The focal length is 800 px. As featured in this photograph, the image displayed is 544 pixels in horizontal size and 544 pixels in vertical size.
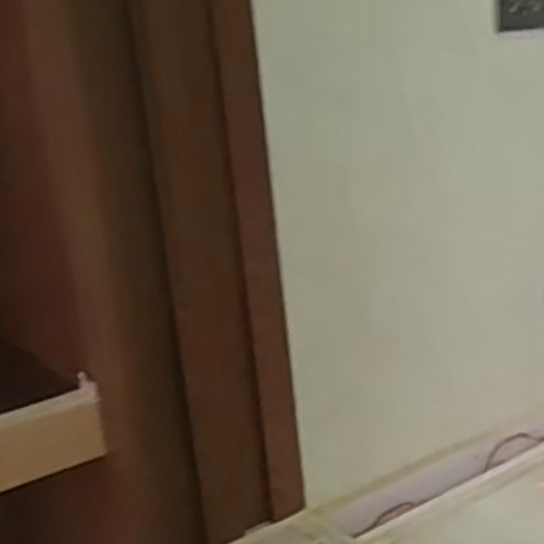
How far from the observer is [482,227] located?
3.890 ft

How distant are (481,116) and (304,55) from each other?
33.0cm

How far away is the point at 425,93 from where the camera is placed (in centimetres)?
108.7

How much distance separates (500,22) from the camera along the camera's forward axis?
1148 millimetres

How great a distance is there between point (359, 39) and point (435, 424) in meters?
0.561

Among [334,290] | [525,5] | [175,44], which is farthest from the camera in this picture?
[525,5]

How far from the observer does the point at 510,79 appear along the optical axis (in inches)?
46.49

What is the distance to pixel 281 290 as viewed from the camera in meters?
0.966

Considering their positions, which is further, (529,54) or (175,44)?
(529,54)

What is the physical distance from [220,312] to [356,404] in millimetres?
253

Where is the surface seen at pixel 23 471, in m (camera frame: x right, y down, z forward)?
(-0.145, 0.116, 0.459)

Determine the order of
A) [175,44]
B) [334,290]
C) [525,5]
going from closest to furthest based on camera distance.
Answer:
1. [175,44]
2. [334,290]
3. [525,5]

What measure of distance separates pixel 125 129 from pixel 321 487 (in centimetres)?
52.9

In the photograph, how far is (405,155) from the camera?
108.4 cm

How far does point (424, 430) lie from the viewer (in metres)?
1.166

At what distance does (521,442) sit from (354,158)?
540 mm

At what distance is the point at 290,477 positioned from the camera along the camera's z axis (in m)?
1.012

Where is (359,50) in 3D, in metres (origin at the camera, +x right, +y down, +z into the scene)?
(0.111, -0.280, 1.016)

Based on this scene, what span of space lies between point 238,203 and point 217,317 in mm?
139

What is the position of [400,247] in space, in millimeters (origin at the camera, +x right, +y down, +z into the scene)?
(176, -33, 1097)

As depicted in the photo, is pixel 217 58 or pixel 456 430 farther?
pixel 456 430

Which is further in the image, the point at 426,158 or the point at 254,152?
the point at 426,158

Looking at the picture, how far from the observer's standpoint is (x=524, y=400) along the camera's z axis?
127.4 centimetres
